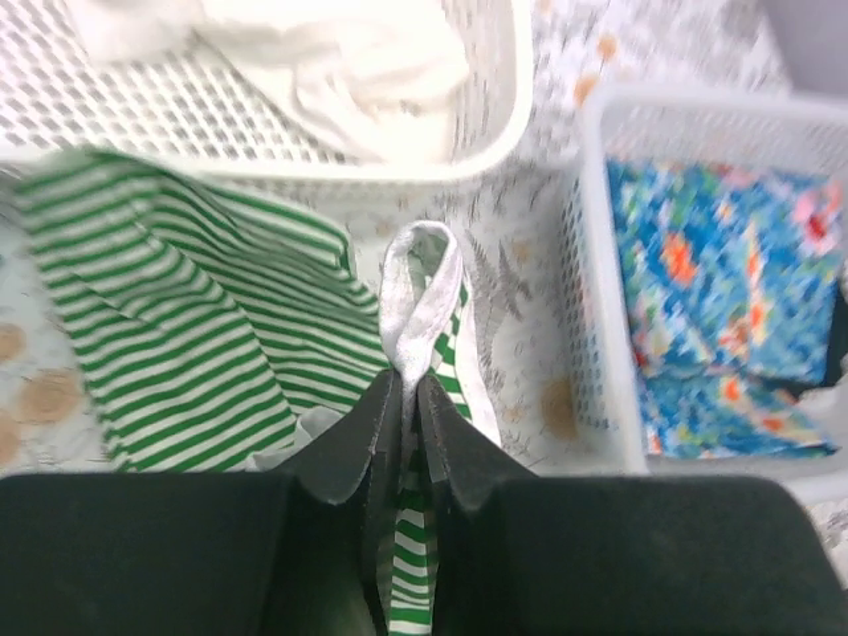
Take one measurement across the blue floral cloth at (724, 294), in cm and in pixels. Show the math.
Physical span ~ 21.0 cm
Opposite edges: (724, 166), (724, 456)
Apparent span = 456 - 166 = 290 px
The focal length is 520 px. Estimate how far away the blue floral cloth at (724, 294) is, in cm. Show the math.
Distance = focal length * physical span / apparent span = 520 * 21.0 / 290 = 37.7 cm
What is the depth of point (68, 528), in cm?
3.2
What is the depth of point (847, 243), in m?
0.435
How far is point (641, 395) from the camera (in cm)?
34.6
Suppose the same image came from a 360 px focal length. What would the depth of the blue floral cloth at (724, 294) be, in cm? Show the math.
Distance = focal length * physical span / apparent span = 360 * 21.0 / 290 = 26.1 cm
